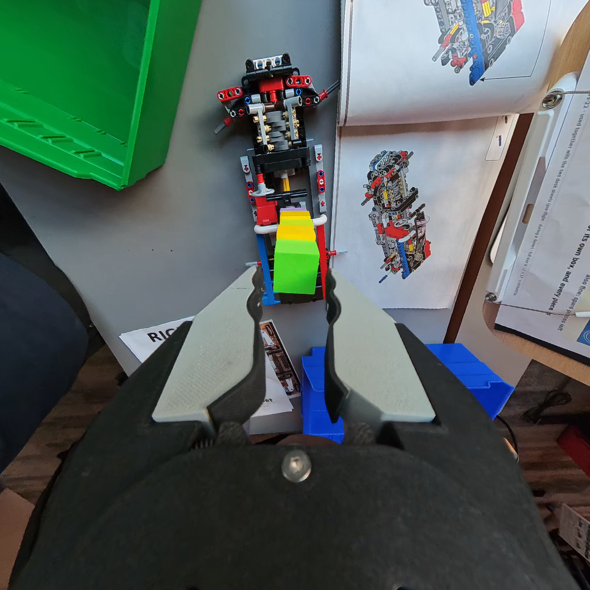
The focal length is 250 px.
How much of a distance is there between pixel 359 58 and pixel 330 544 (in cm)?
30.3

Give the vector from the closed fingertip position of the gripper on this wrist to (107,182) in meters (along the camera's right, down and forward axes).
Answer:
(-0.155, -0.079, 0.052)

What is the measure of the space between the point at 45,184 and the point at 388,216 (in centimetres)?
41.3

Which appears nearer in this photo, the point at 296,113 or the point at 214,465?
the point at 214,465

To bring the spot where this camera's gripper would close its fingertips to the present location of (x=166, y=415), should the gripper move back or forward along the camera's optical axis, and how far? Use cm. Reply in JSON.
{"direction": "back", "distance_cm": 9.0}

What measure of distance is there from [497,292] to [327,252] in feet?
0.667

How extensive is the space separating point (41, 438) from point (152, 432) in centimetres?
272.1

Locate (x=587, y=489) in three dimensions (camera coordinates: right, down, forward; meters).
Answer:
(2.698, 1.798, 2.287)

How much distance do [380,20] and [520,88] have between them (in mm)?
135

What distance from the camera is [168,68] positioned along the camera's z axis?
7.70 inches

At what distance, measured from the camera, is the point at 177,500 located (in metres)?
0.045

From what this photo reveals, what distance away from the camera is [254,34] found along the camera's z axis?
22.8cm

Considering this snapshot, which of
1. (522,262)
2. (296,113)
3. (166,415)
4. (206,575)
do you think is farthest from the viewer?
(522,262)

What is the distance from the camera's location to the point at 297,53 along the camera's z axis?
23.6cm

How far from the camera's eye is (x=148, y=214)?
0.311 meters

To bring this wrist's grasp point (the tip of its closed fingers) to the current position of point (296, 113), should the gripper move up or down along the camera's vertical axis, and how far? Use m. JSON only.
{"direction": "up", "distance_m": 0.163}

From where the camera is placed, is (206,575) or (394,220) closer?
(206,575)

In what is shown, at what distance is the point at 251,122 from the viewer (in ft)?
0.802

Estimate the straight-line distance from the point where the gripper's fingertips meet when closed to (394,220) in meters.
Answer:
0.223

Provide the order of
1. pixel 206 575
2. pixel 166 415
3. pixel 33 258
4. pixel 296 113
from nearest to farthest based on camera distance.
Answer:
pixel 206 575, pixel 166 415, pixel 296 113, pixel 33 258

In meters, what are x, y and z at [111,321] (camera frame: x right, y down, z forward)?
(-0.293, 0.042, 0.395)

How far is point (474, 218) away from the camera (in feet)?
1.037

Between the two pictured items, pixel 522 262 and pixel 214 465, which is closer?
pixel 214 465

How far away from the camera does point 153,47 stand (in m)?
0.160

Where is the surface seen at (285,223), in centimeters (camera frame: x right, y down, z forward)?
(-0.7, -5.3, 18.2)

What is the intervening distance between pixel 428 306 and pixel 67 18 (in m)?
0.515

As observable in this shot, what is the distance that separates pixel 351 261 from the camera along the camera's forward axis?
0.346 meters
